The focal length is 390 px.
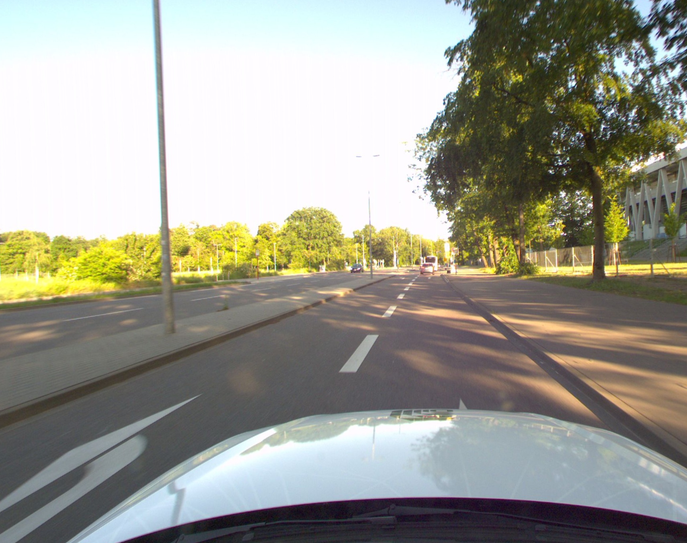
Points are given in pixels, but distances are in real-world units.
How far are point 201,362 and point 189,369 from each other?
1.24 feet

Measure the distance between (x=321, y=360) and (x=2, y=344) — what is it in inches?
283

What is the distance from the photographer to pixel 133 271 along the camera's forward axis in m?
34.9

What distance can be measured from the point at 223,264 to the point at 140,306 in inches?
1502

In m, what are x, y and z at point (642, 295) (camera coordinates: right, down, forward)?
(9.40, 0.78, 10.57)

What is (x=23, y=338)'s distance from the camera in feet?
33.1

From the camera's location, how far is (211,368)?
20.6ft

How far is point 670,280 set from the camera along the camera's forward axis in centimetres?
1352

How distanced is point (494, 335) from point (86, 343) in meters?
7.86

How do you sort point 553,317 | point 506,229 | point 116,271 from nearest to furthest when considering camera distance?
1. point 553,317
2. point 506,229
3. point 116,271

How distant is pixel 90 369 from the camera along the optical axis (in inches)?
242

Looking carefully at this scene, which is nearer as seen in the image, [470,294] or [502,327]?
[502,327]

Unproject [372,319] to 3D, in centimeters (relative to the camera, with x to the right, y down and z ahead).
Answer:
(88, 130, 1066)

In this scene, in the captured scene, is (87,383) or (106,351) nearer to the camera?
(87,383)

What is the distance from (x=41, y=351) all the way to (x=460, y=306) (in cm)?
1042

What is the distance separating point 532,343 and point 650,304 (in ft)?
17.3

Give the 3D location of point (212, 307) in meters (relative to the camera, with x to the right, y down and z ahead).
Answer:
(-4.60, 1.30, 15.46)

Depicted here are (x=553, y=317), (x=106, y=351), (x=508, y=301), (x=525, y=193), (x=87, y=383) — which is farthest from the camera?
(x=525, y=193)

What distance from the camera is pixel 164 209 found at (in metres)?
9.01

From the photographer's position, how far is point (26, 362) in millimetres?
6765

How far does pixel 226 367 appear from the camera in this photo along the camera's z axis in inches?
247

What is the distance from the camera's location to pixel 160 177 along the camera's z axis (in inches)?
353
